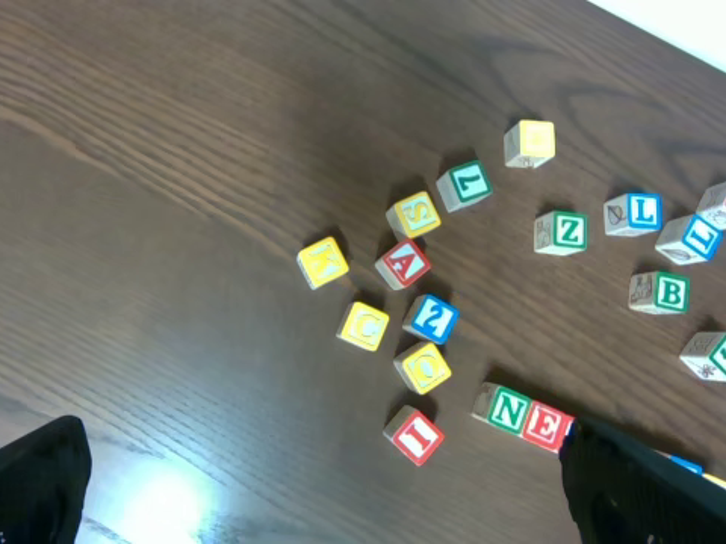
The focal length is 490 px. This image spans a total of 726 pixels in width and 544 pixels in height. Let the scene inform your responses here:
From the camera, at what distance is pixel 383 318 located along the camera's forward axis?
0.38m

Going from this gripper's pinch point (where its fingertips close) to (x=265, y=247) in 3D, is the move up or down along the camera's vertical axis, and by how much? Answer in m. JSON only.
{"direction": "up", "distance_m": 0.054}

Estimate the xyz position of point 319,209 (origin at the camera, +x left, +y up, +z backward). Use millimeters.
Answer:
(37, 52, -411)

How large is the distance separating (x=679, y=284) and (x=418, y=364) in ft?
0.77

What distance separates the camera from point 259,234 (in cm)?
39.9

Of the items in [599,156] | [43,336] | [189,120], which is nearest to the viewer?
[43,336]

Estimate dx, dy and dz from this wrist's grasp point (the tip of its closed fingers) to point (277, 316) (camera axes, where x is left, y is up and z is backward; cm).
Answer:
(6.0, -0.2, -29.9)

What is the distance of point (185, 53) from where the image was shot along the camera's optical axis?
0.41m

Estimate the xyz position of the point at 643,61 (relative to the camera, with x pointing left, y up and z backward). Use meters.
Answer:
(-0.265, 0.200, -0.487)

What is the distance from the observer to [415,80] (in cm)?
44.2

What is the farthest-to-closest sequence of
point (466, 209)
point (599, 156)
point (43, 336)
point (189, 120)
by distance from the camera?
point (599, 156) > point (466, 209) > point (189, 120) > point (43, 336)

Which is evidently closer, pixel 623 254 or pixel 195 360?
pixel 195 360

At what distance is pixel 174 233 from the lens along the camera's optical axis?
38.6cm

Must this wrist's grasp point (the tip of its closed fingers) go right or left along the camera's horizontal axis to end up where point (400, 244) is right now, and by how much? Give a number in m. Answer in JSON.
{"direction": "right", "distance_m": 0.037}

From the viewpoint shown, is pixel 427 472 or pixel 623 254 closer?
pixel 427 472

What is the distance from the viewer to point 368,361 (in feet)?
1.32

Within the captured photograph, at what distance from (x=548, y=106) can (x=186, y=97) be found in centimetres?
32.2

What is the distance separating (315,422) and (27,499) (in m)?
0.32

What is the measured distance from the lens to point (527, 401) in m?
0.39

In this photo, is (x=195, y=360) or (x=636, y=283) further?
(x=636, y=283)

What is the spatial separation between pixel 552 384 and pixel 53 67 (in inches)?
19.54

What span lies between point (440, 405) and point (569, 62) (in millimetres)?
336

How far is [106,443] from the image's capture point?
14.09 inches

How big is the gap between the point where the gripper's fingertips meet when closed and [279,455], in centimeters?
31.2

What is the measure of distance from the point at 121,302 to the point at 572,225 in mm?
369

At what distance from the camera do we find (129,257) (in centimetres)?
37.7

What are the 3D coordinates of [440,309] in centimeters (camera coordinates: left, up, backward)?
(-5.9, -2.9, -38.8)
